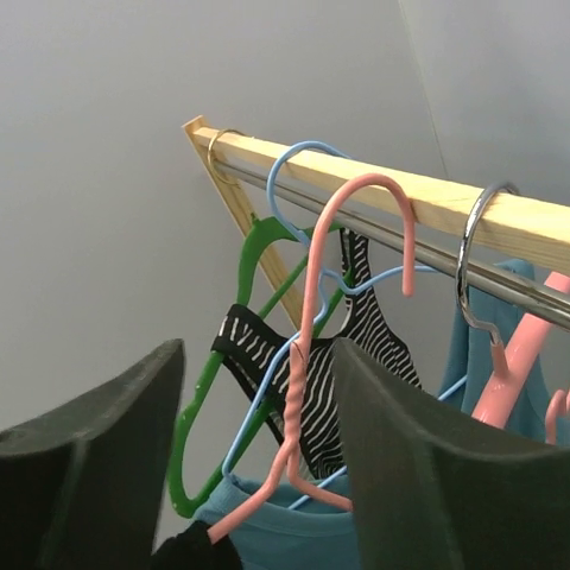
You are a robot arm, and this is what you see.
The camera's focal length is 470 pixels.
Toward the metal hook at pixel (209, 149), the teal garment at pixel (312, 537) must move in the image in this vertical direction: up.
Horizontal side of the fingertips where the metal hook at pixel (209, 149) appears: left
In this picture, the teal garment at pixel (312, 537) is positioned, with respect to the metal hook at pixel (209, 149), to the right.
